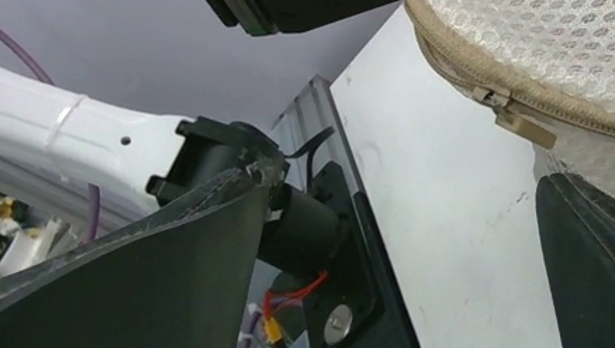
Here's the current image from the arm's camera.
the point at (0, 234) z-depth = 149.3 cm
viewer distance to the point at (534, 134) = 14.0 cm
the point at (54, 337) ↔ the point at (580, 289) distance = 8.9 cm
